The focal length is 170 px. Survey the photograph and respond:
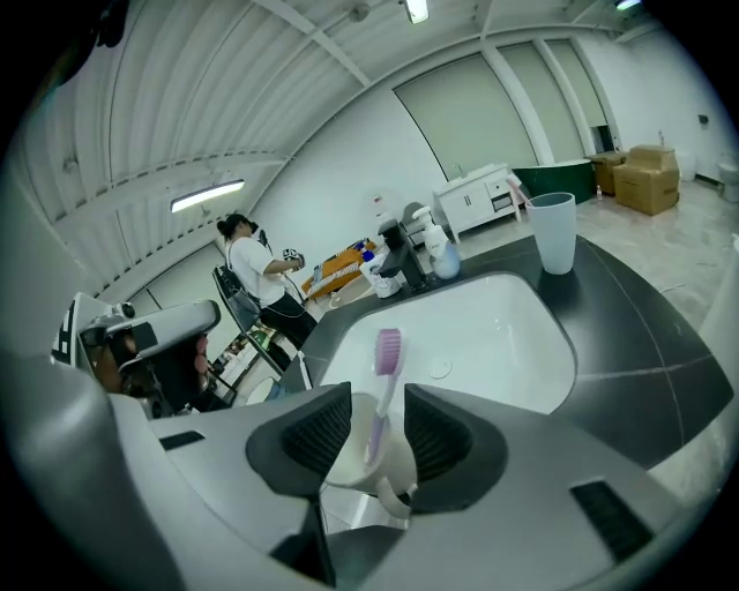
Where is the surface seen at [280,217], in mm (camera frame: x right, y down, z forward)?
(-2115, -1860, 3454)

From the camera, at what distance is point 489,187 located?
5.960 feet

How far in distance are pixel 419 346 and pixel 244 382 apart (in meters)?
3.75

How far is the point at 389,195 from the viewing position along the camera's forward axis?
270.4 cm

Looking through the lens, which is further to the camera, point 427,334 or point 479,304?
point 427,334

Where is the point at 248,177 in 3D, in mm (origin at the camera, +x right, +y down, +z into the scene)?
(-2373, -2336, 2491)

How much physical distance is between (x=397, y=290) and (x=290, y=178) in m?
3.82

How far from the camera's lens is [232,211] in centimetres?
319.3

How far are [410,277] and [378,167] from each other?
295.1cm

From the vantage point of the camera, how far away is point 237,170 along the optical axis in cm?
206.7

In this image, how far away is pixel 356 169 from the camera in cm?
256.8

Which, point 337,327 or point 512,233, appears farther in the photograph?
point 512,233

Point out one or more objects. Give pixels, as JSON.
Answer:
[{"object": "purple toothbrush", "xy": [387, 364]}, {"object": "white mug", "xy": [367, 468]}]

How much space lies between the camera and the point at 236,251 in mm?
911

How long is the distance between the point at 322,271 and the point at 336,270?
514 mm

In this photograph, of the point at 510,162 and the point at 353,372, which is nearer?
the point at 353,372

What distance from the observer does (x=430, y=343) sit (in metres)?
0.39

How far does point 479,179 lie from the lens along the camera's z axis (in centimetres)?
179.6
